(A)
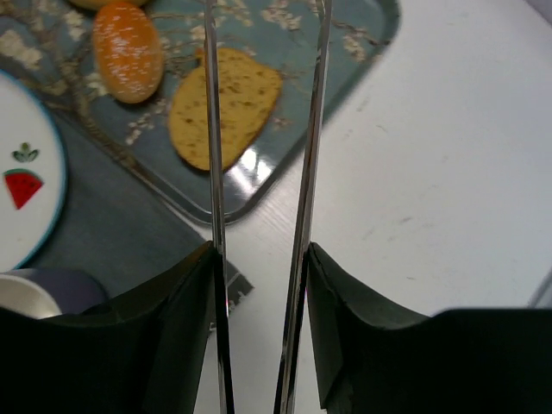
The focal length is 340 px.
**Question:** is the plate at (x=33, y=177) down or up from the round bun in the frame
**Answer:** Down.

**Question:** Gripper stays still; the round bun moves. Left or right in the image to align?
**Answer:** Right.

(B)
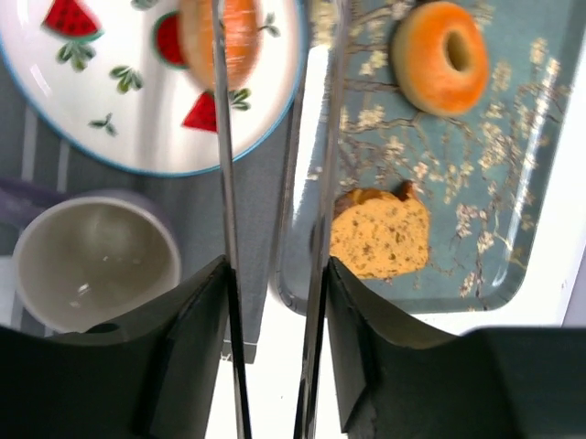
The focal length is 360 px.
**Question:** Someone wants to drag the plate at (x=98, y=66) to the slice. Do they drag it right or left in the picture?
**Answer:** Right.

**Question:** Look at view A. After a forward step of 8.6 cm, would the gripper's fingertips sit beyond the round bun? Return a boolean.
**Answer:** False

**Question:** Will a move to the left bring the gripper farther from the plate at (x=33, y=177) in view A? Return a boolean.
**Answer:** False

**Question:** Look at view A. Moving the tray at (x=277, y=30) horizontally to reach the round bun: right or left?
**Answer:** Left.

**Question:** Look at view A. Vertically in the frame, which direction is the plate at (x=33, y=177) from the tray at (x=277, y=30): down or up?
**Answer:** Down.

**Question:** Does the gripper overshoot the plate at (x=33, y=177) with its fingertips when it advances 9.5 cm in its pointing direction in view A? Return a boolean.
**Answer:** False

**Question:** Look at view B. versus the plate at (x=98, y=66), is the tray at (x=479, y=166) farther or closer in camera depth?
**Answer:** Farther.

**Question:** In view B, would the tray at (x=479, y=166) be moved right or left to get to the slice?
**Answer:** Left.

